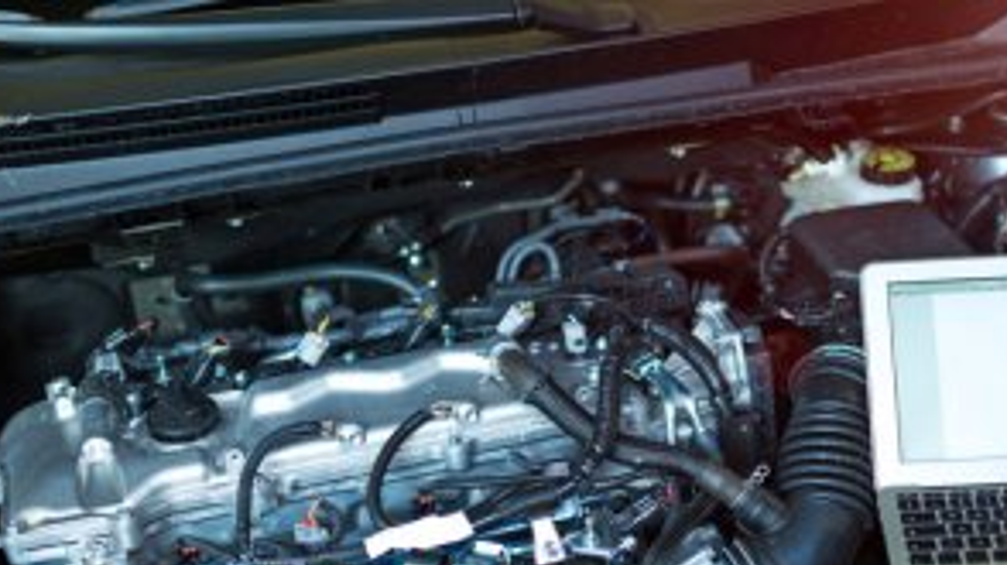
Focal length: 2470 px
From the viewpoint of this photo, the air intake hose at (816,487) is 195 cm away.
From the viewpoint of this photo, the surface at (919,378) is 197 cm away.
From the viewpoint of this photo, the silver engine block is 192 cm away.
From the viewpoint of this photo, the surface at (566,487) is 192 cm away.
From the viewpoint of this photo, the black rubber hose at (642,450) is 192 cm away.
